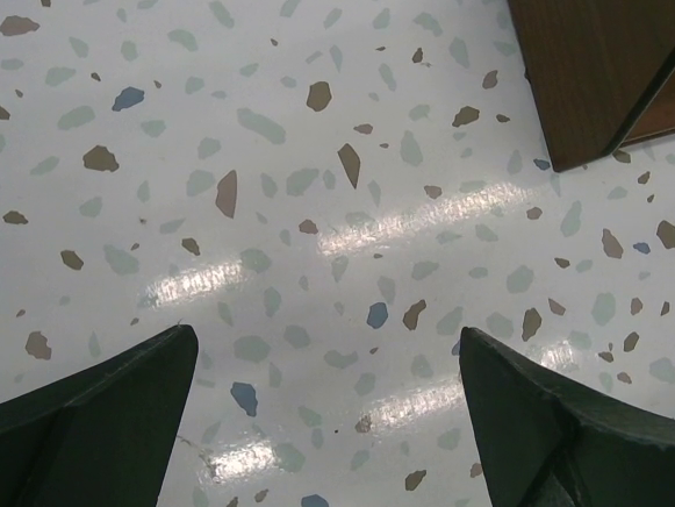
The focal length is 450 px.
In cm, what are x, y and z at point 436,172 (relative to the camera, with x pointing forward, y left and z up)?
(27.5, -6.0, 4.9)

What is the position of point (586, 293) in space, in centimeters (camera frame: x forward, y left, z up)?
(27.7, -15.6, -2.5)

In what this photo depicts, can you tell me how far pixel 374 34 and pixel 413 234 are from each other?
0.12m

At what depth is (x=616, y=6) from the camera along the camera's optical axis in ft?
0.67

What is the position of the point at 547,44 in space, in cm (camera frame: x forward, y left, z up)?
(25.6, -12.1, 12.0)

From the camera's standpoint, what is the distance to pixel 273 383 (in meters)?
0.26

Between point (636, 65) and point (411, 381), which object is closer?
point (636, 65)

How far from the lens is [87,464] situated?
3.42 inches

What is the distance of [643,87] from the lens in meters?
0.20

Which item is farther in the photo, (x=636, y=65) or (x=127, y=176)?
(x=127, y=176)

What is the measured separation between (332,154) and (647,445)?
0.771 ft

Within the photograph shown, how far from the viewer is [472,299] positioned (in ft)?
0.89

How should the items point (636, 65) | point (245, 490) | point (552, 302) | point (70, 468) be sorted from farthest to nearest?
1. point (552, 302)
2. point (245, 490)
3. point (636, 65)
4. point (70, 468)

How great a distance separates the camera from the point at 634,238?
0.28 meters

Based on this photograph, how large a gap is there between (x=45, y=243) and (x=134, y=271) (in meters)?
0.05

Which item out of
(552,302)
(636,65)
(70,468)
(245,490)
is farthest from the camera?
(552,302)

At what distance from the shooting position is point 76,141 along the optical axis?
10.24 inches

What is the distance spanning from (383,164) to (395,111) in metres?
0.03

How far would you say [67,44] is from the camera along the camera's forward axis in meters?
0.26

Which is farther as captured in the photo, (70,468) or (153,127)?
(153,127)

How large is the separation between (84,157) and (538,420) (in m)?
0.27

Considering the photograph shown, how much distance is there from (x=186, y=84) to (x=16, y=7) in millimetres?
102

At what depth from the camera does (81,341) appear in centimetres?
25.3
